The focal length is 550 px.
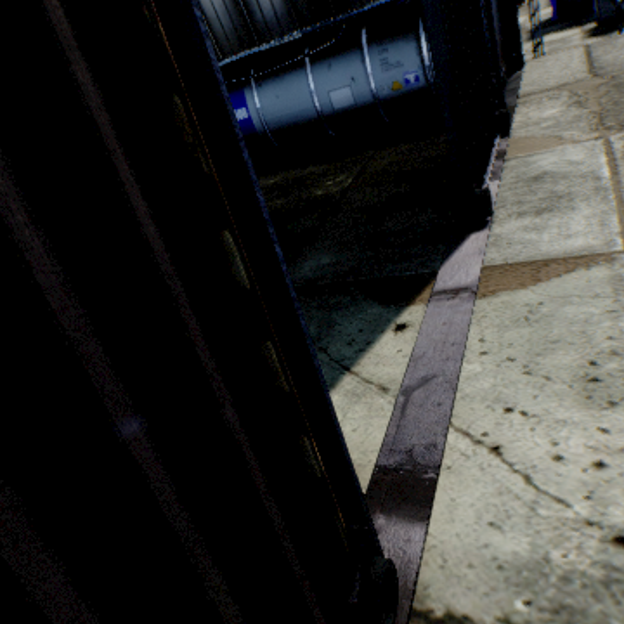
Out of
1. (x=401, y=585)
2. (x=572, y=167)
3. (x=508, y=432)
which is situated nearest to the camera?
(x=401, y=585)

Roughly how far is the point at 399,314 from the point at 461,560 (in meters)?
3.30

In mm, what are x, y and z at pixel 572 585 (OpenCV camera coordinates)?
(1468, 1578, 3483)

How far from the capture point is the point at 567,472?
4.19 m

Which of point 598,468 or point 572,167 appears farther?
point 572,167

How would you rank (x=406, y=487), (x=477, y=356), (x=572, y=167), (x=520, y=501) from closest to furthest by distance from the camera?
(x=520, y=501) → (x=406, y=487) → (x=477, y=356) → (x=572, y=167)

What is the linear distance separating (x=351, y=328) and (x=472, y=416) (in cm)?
211

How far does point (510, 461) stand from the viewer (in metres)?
4.38

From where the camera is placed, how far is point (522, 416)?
15.6ft

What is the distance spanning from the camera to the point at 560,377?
5.06 metres

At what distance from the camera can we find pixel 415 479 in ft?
14.4

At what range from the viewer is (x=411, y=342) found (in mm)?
6099

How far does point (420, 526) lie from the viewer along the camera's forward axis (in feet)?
13.1

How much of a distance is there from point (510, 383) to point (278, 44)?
12.9 meters

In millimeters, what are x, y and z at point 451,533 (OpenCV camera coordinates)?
(912, 1500, 3958)

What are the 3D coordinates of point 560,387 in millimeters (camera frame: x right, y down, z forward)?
(1992, 622, 4945)

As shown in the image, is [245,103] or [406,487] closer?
[406,487]

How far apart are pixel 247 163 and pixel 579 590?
10.0 feet

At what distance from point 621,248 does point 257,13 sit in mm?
14492

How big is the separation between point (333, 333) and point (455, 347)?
149 cm

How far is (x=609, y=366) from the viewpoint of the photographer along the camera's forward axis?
16.5ft

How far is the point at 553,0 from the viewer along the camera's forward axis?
79.2 feet
